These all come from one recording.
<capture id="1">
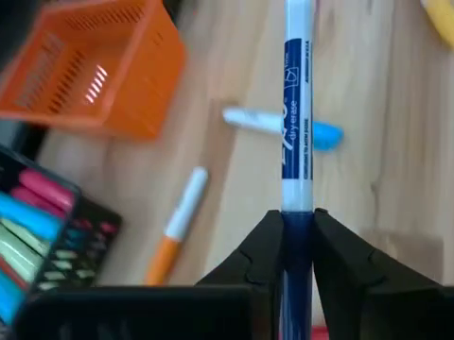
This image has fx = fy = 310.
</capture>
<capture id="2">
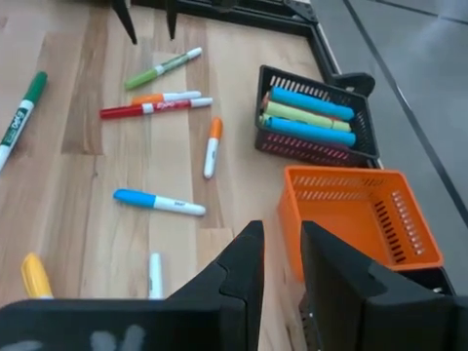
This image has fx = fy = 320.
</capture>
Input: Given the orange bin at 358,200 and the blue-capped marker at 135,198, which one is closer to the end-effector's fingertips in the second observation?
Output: blue-capped marker
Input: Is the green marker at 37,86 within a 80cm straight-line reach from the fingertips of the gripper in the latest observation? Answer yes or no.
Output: Yes
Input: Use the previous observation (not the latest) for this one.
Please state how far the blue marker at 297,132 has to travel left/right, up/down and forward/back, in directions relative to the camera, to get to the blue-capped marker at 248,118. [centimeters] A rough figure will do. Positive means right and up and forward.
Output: [-2, 2, 11]
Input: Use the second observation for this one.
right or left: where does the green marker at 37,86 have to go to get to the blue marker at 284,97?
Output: right
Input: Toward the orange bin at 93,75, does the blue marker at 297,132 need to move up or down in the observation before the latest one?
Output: up
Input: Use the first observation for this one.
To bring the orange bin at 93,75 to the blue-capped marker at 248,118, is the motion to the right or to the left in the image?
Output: right
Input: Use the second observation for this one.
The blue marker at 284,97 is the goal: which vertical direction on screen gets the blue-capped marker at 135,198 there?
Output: up
